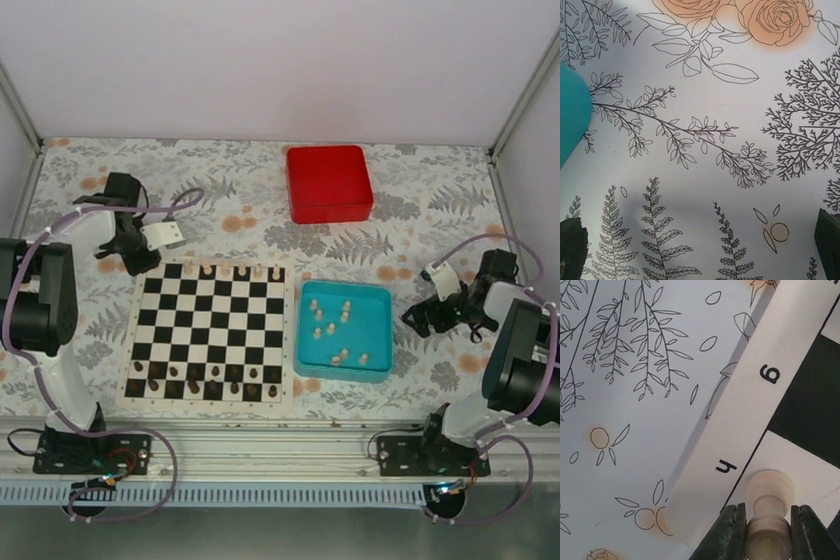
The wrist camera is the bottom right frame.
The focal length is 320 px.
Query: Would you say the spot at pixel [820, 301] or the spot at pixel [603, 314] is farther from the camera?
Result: The spot at pixel [603, 314].
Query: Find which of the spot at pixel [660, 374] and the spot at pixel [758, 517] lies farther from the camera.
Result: The spot at pixel [660, 374].
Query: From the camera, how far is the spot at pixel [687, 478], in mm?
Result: Roughly 123 millimeters.
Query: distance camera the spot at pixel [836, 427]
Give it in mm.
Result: Roughly 103 millimeters.
